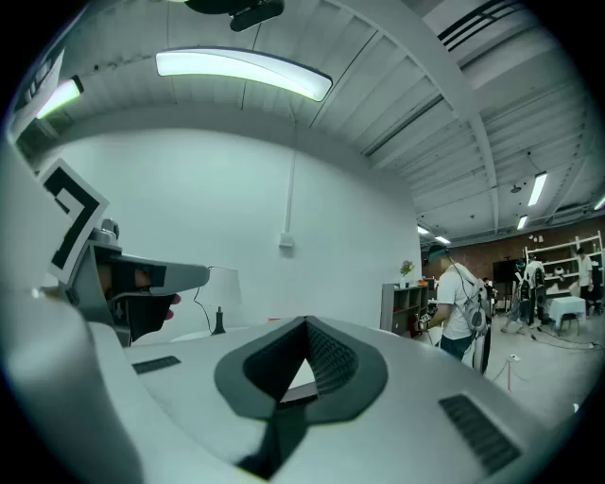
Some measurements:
Measured from the camera, the farther of the spot at (366, 250) and the spot at (288, 218) is the spot at (366, 250).
The camera depth at the spot at (275, 343) is 7.3 centimeters.
From the lens, the spot at (368, 230) is about 131.4 centimeters away.
